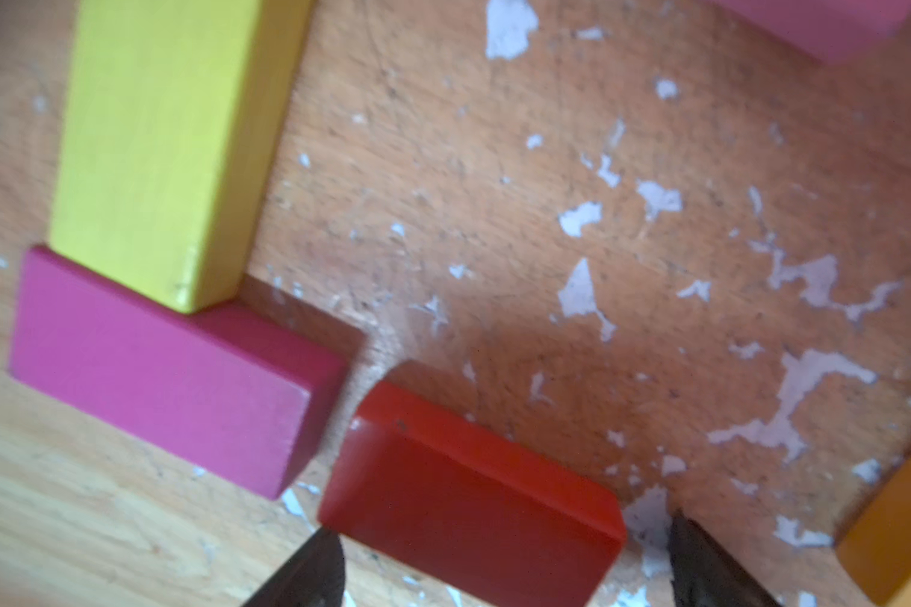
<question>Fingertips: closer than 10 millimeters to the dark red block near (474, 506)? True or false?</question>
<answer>False.</answer>
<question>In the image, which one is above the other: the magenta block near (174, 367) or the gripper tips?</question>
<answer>The magenta block near (174, 367).</answer>
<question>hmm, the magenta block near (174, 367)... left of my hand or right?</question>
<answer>Left.</answer>
